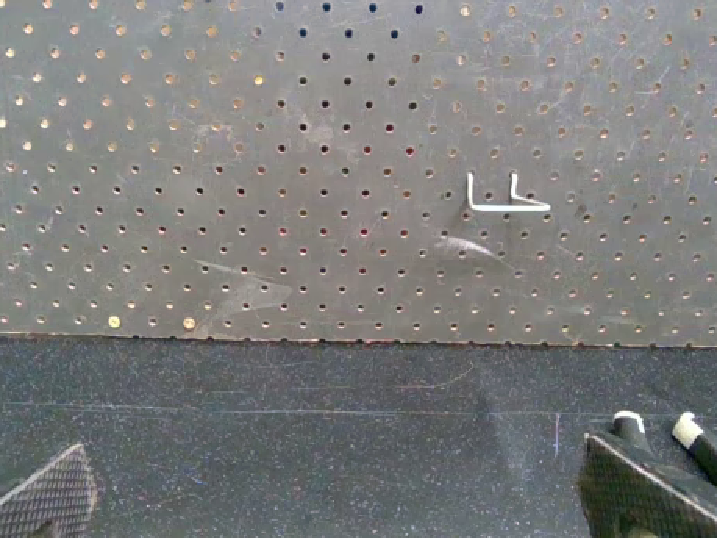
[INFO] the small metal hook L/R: right
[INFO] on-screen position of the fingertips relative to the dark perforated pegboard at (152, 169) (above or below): below
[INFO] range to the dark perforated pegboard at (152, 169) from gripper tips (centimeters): 26.2
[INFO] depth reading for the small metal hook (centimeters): 30.0
